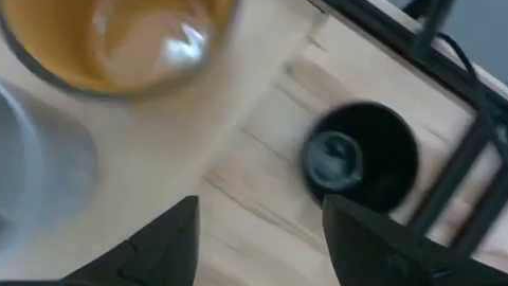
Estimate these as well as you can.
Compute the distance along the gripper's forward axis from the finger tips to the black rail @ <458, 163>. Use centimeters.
25.8 cm
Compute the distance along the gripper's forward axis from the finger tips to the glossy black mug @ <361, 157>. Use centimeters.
26.4 cm
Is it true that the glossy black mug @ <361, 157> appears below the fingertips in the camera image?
No
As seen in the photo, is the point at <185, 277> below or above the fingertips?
Below
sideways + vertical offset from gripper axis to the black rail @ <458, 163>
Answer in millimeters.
Right by 247 mm; down by 94 mm
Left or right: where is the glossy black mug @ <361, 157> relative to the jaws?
Right
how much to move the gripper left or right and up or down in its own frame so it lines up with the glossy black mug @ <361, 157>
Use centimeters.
Right by 13.8 cm; down by 8.9 cm
